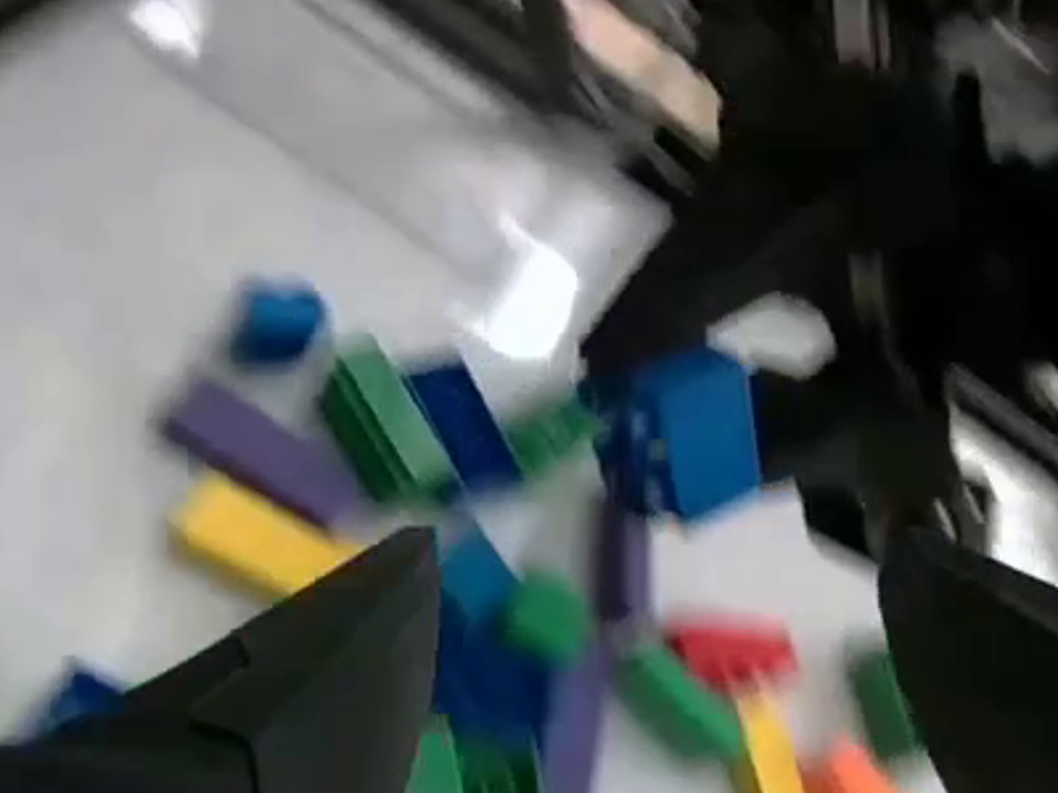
Question: Ranked by vertical place in the image, with rank 1 nearest the top edge, which of the small green block near (670, 701) or the long blue block near (448, 392) has the higher-numbered rank?
[A] the long blue block
[B] the small green block
Answer: [B] the small green block

Question: Would a rightward swipe starting at the long blue block near (448, 392), as seen by the camera, head toward the small green block near (670, 701)?
[A] yes
[B] no
Answer: [A] yes

Question: Numbering the items starting from the image's right edge, which gets number 1, the long blue block near (448, 392) or the small green block near (670, 701)?
[A] the small green block
[B] the long blue block
Answer: [A] the small green block

